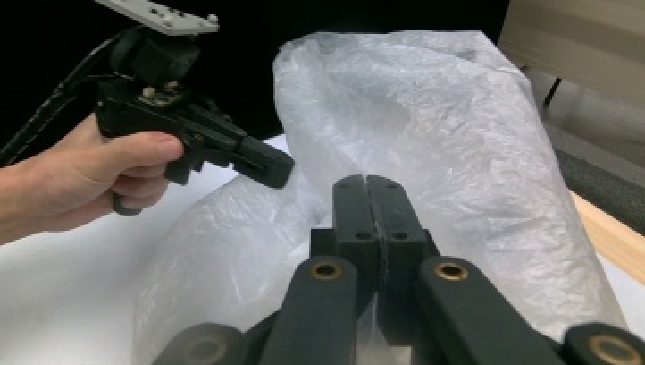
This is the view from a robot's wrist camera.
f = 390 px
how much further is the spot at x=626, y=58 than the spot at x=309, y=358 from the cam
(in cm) 113.2
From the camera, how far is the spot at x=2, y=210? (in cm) 26.3
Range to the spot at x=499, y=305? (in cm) 5.9
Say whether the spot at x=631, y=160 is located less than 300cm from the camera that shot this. Yes.
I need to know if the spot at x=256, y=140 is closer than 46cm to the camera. Yes.
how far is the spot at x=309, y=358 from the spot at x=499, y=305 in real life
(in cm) 3.0
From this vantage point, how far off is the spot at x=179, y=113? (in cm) 28.0
